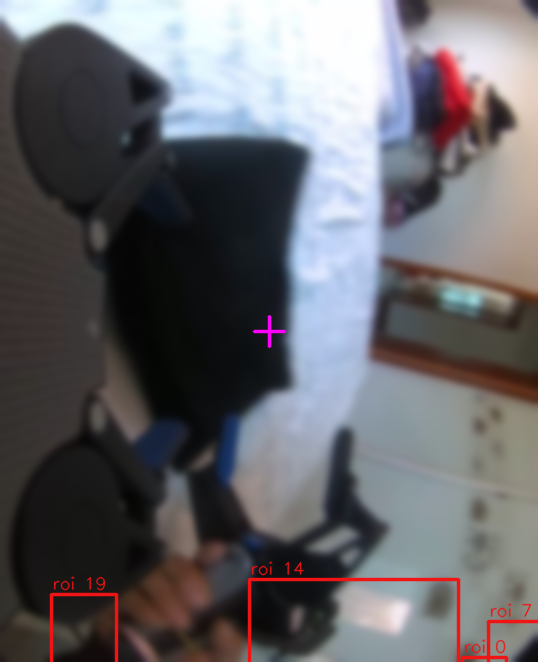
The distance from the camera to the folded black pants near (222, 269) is 21.0 cm.
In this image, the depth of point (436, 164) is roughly 171.0 cm.
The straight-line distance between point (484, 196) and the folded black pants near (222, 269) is 255.1 cm.
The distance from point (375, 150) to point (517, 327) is 383.7 cm.
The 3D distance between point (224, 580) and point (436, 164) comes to 241.0 cm.
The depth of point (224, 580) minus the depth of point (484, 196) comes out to -164.1 cm.
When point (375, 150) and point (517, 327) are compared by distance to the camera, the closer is point (375, 150).
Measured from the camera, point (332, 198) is 38.9 cm away.
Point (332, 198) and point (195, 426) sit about 33.4 cm from each other.
